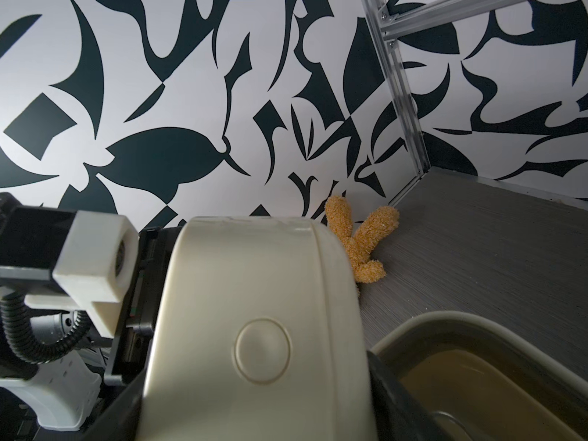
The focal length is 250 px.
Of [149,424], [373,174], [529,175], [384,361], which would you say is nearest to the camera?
[149,424]

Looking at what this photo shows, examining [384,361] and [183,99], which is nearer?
[384,361]

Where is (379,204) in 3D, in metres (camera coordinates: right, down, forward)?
(0.277, -0.048, 0.856)

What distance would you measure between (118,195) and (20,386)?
0.341 m

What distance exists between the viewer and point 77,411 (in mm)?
263

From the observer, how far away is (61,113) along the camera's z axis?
386 mm

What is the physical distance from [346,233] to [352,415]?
0.651 meters

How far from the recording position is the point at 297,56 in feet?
1.819

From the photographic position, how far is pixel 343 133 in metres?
0.690

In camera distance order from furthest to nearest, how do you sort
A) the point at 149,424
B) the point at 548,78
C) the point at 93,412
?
the point at 548,78, the point at 93,412, the point at 149,424

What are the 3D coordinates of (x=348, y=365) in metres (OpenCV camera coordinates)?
(0.015, 0.038, 0.072)

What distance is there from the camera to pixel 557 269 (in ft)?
1.703

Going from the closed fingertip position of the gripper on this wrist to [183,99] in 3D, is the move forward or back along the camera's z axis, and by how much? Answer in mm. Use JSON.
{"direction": "forward", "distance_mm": 378}

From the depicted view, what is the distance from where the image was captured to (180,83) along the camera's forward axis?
461mm

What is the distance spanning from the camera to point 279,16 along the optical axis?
1.666ft

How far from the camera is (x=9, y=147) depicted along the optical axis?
1.202 feet

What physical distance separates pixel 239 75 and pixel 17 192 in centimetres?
46.7

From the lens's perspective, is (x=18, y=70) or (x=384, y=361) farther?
(x=18, y=70)

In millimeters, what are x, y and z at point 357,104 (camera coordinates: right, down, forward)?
(163, -286, 677)

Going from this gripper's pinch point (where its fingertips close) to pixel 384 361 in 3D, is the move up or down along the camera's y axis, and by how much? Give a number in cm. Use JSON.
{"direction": "down", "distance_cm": 3.0}

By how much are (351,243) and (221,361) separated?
25.21 inches

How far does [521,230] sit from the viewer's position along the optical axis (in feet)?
1.929

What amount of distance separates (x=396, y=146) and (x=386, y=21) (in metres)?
0.313

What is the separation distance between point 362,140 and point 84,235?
724mm

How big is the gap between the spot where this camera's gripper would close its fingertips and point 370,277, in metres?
0.591

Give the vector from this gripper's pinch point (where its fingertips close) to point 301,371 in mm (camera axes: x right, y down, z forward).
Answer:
(13, -13, -27)
